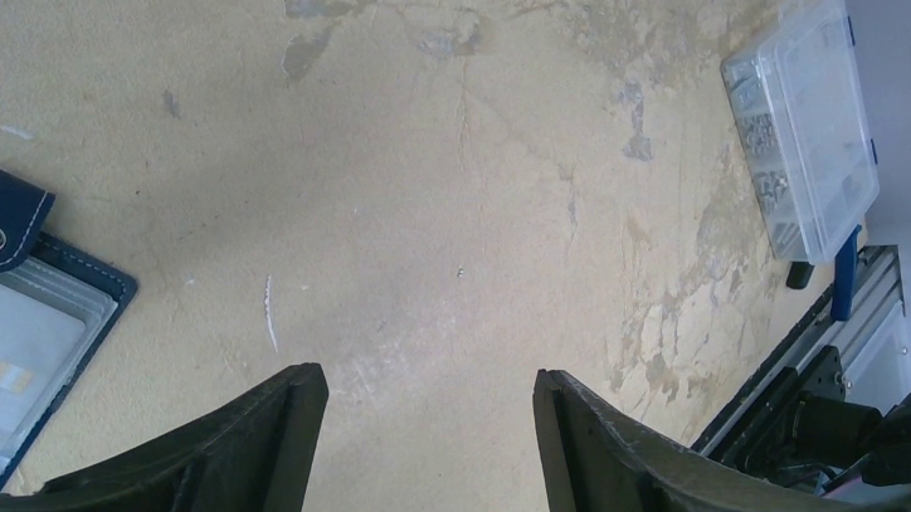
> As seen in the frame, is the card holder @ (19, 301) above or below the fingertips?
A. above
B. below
A. above
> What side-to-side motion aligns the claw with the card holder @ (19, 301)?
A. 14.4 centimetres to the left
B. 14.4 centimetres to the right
A. 14.4 centimetres to the left
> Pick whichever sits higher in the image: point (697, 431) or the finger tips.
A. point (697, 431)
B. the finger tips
B. the finger tips
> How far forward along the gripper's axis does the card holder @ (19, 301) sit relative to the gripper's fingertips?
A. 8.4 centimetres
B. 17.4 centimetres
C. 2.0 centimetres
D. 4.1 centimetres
D. 4.1 centimetres
